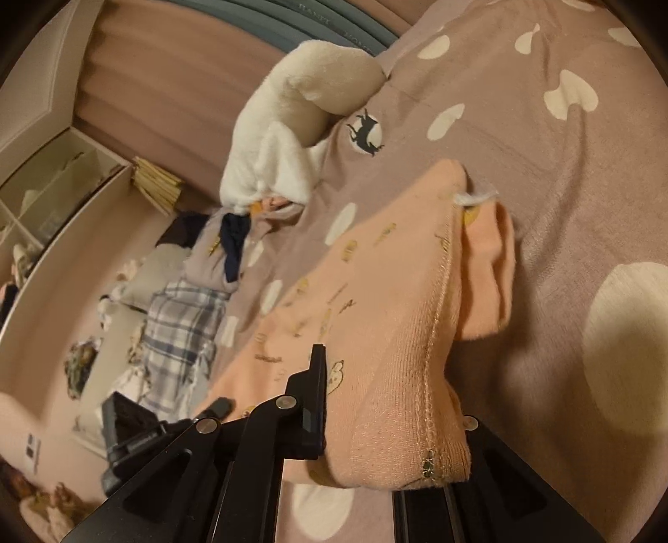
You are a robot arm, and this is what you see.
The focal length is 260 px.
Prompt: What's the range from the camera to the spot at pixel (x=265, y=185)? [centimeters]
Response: About 50.0cm from the camera.

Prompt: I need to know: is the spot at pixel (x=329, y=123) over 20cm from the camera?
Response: Yes

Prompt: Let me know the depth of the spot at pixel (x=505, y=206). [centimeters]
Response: It's about 12.2cm away.

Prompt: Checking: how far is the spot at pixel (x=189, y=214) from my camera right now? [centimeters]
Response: 129.6cm, roughly.

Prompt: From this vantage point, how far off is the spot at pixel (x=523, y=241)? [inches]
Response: Around 4.0in.

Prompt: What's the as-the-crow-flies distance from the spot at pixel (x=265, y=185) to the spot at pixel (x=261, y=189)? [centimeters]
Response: That's roughly 2.4cm.

